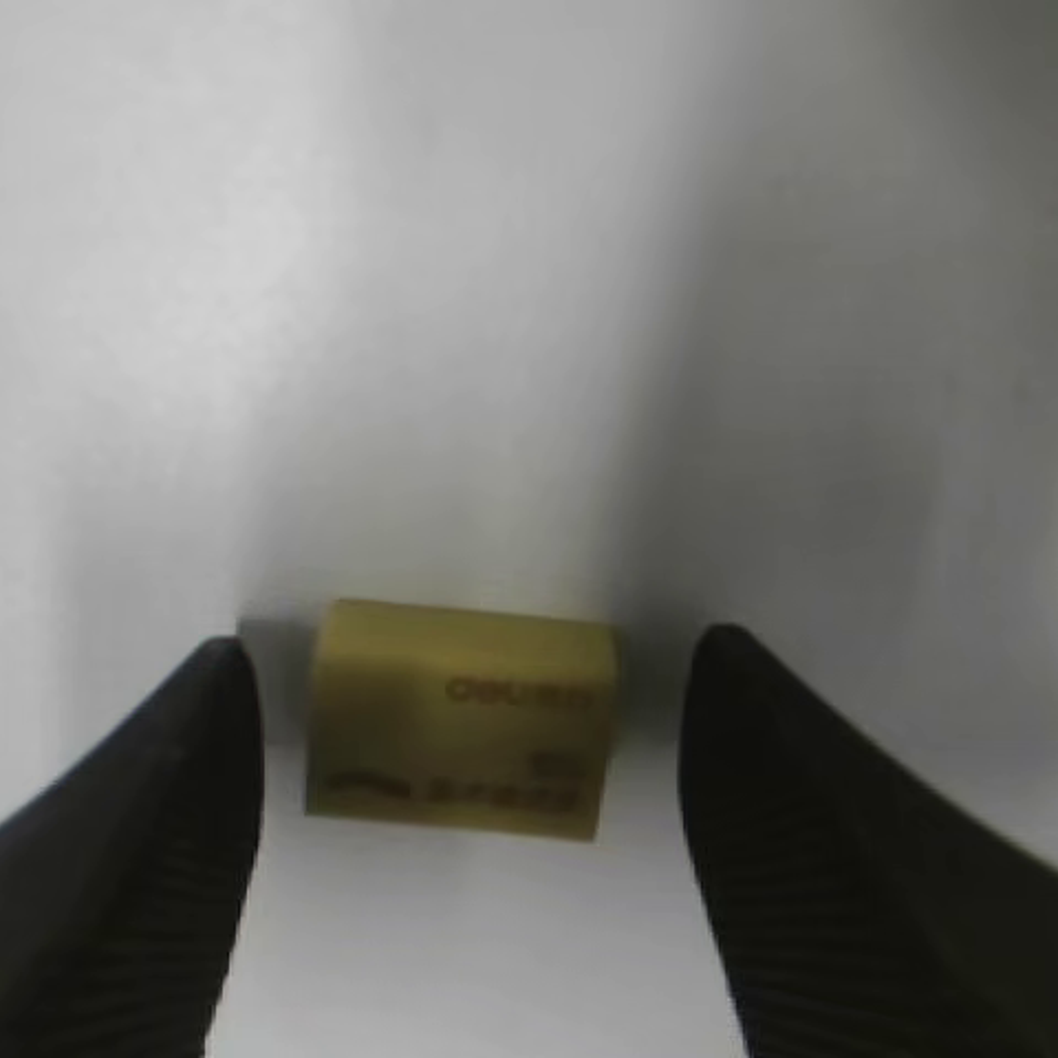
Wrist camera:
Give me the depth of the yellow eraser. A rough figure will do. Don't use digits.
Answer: Eleven centimetres
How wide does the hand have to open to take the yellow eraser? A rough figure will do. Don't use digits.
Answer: Two centimetres
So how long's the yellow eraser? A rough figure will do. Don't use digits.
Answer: Three centimetres
